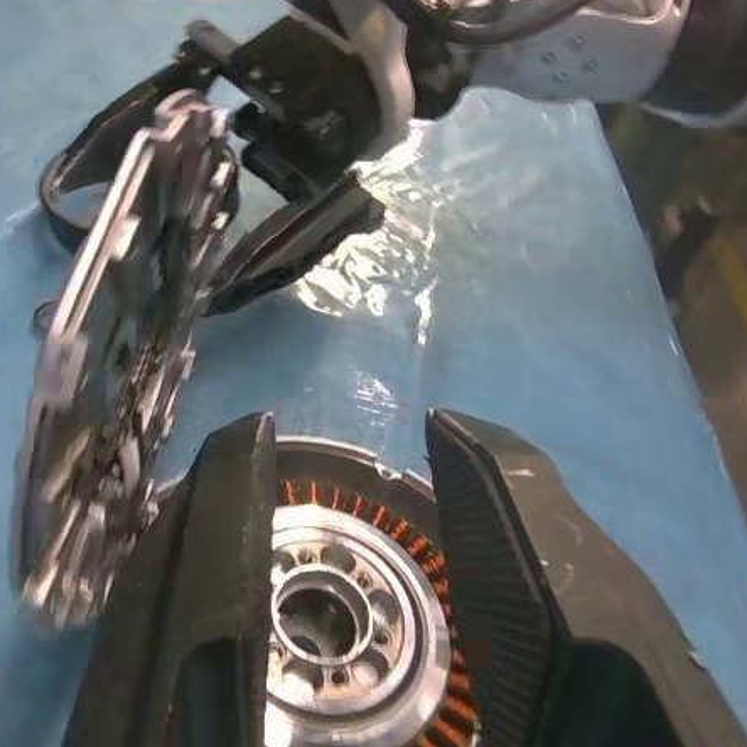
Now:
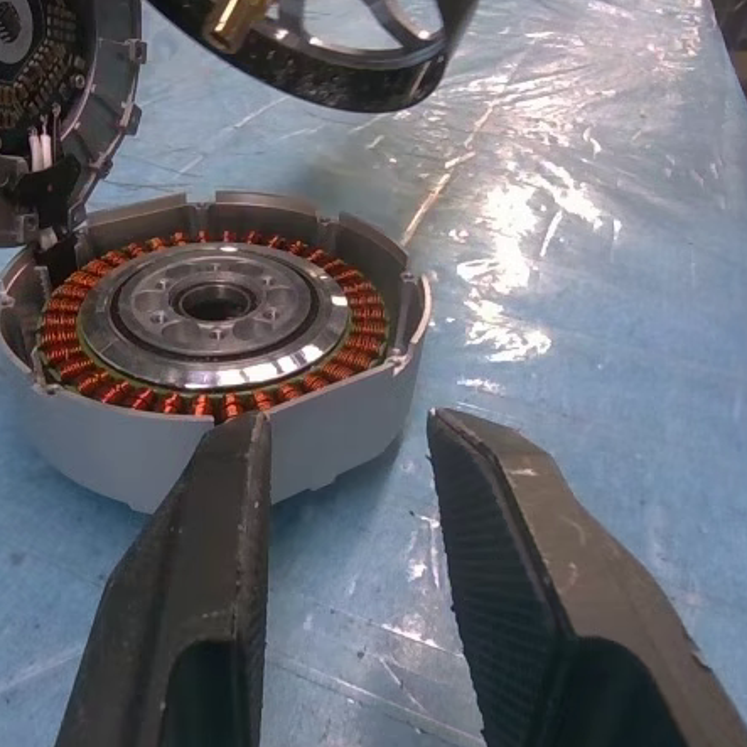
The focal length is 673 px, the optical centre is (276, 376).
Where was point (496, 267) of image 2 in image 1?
hidden
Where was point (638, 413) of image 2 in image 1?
hidden
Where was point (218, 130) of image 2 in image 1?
hidden
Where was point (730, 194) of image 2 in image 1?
[647, 335]
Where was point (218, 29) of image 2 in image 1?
moved
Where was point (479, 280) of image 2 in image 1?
hidden
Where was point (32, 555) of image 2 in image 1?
out of view
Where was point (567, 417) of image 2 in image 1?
hidden
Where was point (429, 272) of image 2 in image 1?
hidden
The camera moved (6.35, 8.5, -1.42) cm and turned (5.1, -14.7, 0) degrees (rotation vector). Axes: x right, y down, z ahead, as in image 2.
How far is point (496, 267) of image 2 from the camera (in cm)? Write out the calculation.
Match in image 1: hidden, so can't triangulate
Estimated depth: about 22.8 cm
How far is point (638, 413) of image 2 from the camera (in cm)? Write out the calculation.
Match in image 1: hidden, so can't triangulate
Estimated depth: about 17.1 cm
